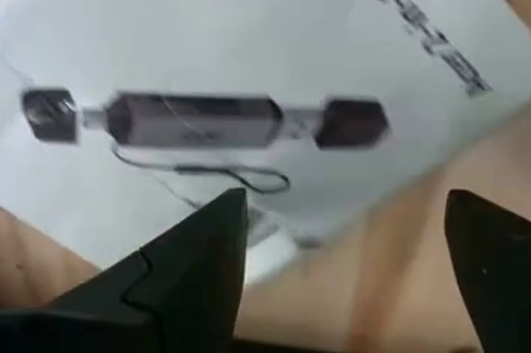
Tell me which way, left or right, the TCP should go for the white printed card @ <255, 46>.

left

